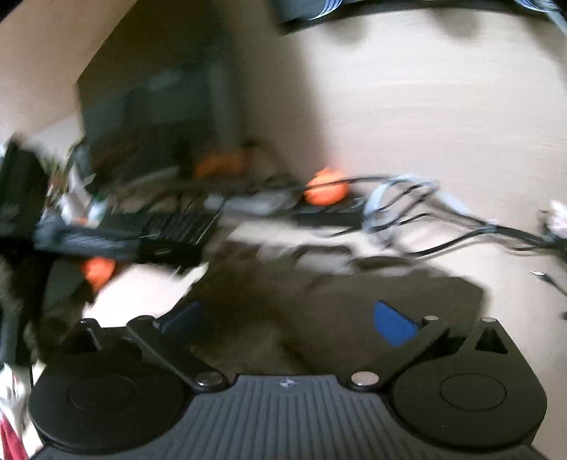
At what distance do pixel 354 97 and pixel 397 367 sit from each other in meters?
0.346

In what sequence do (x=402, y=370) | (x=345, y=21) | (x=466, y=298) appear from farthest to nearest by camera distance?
1. (x=345, y=21)
2. (x=466, y=298)
3. (x=402, y=370)

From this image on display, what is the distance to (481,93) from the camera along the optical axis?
0.209 meters

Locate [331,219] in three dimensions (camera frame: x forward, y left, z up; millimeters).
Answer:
(377, -61, 33)

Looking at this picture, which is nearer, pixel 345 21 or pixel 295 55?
pixel 345 21

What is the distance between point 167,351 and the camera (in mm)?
69

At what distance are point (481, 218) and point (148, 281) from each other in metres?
0.499

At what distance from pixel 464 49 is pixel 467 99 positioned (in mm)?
63

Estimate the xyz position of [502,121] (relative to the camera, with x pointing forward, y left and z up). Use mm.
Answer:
(209, -248, 141)

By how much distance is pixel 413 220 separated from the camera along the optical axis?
0.351 metres

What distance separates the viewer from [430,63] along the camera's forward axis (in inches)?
8.91

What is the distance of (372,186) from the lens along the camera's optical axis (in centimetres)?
36.8

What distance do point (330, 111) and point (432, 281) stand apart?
26.5 centimetres

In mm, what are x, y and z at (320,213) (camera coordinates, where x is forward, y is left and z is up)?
(379, -45, 41)

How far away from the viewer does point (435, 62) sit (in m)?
0.221

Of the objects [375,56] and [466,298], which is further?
[375,56]

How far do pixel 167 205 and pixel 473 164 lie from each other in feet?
2.066

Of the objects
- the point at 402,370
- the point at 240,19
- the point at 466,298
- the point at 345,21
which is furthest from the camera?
the point at 240,19

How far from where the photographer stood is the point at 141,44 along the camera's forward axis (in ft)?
1.018

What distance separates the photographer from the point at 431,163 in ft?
0.986

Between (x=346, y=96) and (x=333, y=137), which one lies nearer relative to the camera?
(x=346, y=96)

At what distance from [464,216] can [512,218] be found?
7.9 centimetres

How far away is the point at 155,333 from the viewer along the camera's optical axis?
3.08 inches
